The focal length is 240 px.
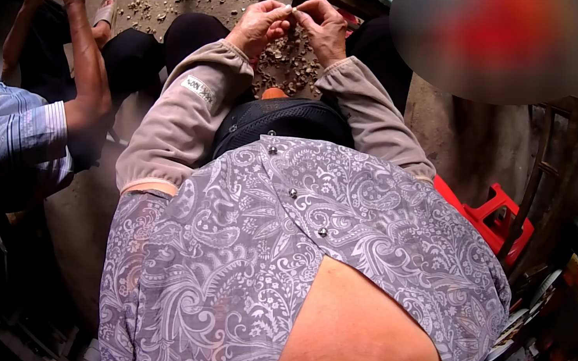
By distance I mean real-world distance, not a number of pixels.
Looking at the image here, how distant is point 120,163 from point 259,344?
0.262 m

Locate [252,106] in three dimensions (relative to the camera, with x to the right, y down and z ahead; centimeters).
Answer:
(-5.9, -11.8, 37.0)

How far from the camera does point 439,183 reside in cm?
69.3

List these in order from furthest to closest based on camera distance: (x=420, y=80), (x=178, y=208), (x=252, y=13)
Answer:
(x=420, y=80), (x=252, y=13), (x=178, y=208)

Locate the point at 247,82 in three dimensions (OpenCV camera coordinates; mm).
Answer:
(-67, -157, 362)

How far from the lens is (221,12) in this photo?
65.6 cm

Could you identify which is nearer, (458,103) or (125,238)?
(125,238)

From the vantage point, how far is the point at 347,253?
0.650ft

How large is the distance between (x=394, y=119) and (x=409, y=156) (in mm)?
61

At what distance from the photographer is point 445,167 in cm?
95.9

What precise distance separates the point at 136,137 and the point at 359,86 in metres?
0.327

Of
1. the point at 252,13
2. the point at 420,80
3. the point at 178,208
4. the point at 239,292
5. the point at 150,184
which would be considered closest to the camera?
the point at 239,292

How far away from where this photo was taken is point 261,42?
35.6 centimetres

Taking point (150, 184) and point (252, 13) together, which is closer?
point (150, 184)

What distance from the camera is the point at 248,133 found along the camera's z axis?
1.075ft

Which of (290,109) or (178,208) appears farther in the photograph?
(290,109)

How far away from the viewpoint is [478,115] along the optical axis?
818 millimetres

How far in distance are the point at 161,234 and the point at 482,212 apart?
54.14 inches

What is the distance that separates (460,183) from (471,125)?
0.310 meters

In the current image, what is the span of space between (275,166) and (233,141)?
0.118 meters

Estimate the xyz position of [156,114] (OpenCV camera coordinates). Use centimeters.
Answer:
(-17.5, -8.6, 27.6)

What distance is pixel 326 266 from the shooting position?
7.59 inches

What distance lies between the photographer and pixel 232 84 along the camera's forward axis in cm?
34.4
